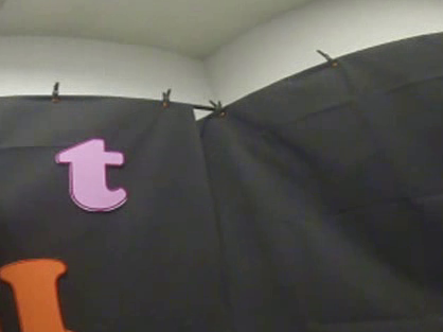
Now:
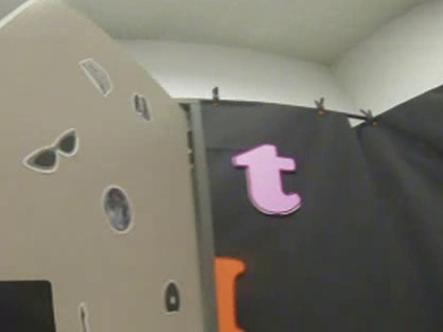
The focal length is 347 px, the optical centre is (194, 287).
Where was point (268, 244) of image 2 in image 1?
[90, 242]
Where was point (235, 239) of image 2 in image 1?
[53, 239]
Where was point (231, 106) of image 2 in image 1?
[69, 101]
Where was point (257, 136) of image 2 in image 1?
[84, 131]
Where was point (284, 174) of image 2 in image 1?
[110, 169]
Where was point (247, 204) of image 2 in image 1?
[67, 202]
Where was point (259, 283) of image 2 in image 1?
[82, 284]
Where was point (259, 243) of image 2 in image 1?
[79, 242]
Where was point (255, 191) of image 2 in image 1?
[77, 188]
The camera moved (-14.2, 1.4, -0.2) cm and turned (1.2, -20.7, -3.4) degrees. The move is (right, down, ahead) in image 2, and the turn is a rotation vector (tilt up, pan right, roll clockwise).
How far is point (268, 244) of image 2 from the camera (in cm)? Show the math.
Same point in image 1: (90, 242)
Lens distortion: too large to triangulate
Estimated depth ≈ 96.7 cm
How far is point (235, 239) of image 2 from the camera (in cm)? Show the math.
Same point in image 1: (53, 239)
Lens distortion: too large to triangulate
Estimated depth ≈ 95.7 cm
